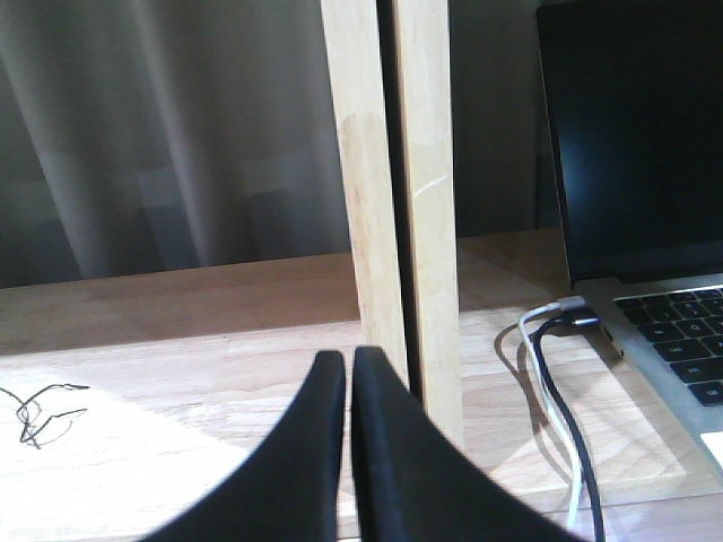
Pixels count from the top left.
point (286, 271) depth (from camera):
21 in
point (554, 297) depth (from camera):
17 in
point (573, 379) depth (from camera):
14 in
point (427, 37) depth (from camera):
7 in
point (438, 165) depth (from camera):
8 in
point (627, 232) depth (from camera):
17 in
